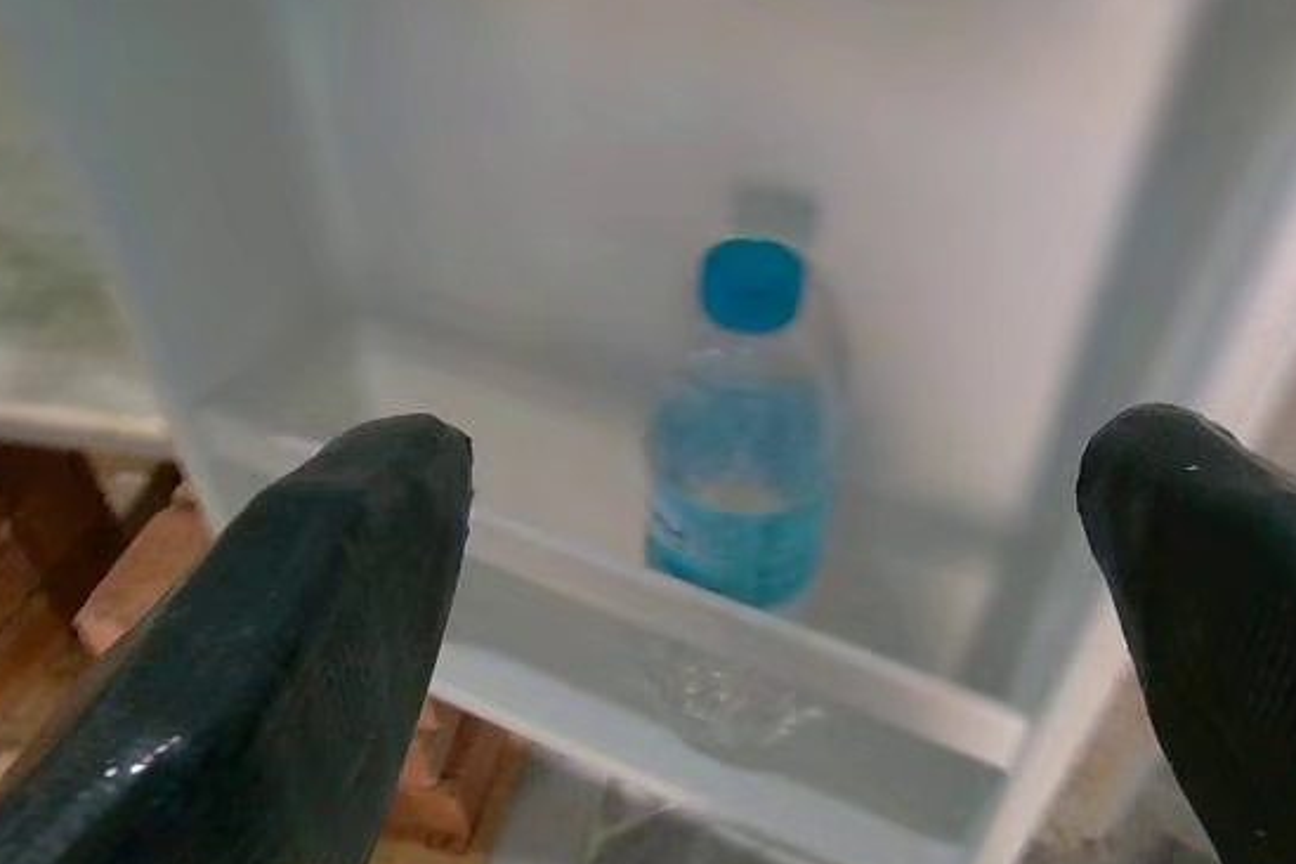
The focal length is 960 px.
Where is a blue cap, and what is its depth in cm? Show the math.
Location: (749, 275)
Edge pixels: (702, 281), (801, 291)
Apparent span = sqrt((801 - 702)^2 + (291 - 281)^2) = 100 px
True span: about 2.8 cm
Distance = focal length * true span / apparent span = 960 * 2.8 / 100 = 26.9 cm
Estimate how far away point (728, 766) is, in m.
0.359
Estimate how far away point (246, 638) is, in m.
0.061
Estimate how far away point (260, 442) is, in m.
0.368
